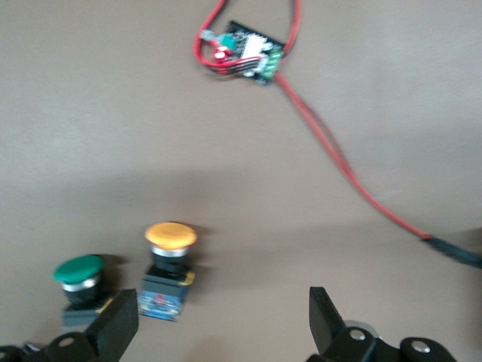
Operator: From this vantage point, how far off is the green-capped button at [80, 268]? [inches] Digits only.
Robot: 9.9
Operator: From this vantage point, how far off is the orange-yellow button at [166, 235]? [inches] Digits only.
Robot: 9.4
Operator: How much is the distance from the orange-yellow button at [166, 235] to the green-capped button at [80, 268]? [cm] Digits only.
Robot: 8.5
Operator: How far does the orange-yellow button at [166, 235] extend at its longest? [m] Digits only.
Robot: 0.042
